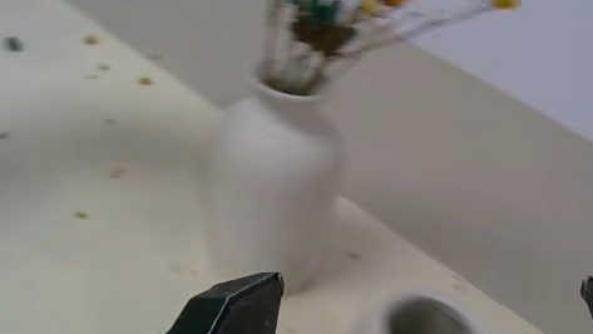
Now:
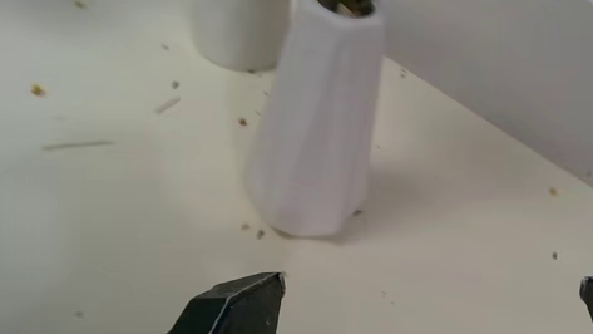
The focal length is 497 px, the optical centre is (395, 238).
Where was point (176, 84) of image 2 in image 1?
hidden
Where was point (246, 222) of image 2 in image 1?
out of view
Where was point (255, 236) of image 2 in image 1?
out of view
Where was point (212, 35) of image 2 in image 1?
[238, 261]
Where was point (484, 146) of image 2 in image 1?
out of view
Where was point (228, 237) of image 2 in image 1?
out of view
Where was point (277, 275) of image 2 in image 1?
on the gripper
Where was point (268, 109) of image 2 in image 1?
out of view
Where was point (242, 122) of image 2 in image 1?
out of view
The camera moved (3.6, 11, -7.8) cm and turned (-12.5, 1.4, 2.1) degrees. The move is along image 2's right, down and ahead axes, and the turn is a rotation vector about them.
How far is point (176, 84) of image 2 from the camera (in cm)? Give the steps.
Same point in image 1: hidden, so can't triangulate
Depth by eye ~ 39.6 cm
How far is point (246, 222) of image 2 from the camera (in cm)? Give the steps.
Same point in image 1: out of view, so can't triangulate
Depth by eye ~ 32.9 cm
